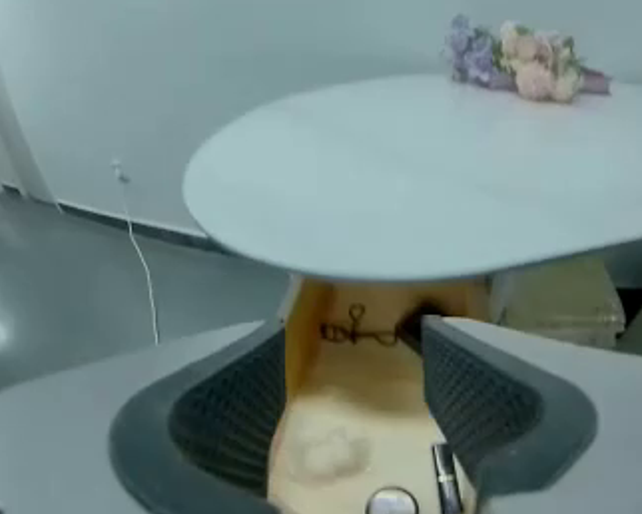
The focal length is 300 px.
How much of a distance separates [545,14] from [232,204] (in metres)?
0.707

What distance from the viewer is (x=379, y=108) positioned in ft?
1.360

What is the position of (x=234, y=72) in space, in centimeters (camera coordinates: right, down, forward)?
(-26.8, -52.3, 75.3)

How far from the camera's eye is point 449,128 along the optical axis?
1.076ft

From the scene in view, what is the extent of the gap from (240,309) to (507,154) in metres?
1.124

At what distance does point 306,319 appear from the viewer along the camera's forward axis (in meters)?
0.383

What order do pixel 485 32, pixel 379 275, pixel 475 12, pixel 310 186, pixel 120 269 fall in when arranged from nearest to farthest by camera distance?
pixel 379 275, pixel 310 186, pixel 485 32, pixel 475 12, pixel 120 269

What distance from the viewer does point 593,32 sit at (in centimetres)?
36.3

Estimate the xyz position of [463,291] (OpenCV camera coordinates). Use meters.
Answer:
(0.190, 0.053, 0.387)

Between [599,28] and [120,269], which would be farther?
[120,269]

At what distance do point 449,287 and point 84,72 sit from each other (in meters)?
1.582

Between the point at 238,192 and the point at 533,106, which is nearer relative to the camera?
the point at 238,192

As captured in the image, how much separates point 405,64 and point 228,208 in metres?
0.575

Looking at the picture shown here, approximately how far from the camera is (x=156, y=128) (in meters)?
1.029

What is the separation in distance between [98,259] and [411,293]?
1.779 metres

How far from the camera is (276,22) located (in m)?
0.609

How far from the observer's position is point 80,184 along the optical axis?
1.603 m

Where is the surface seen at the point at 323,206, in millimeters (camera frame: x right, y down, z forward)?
(2, -42, 249)

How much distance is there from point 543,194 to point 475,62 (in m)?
0.356

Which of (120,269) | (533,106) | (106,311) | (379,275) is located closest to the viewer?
(379,275)

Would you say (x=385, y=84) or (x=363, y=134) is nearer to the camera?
(x=363, y=134)

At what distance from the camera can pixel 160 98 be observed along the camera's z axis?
92.2 cm

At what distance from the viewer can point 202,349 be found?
0.272 ft
